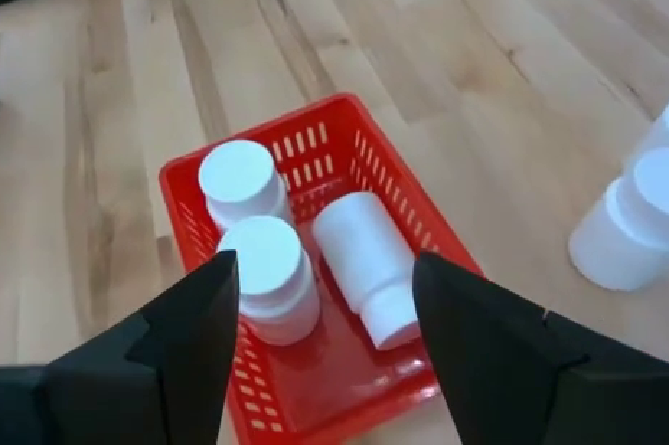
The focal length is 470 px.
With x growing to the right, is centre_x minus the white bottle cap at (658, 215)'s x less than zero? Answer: Yes.
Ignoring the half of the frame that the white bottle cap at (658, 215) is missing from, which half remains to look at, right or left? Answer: Right.
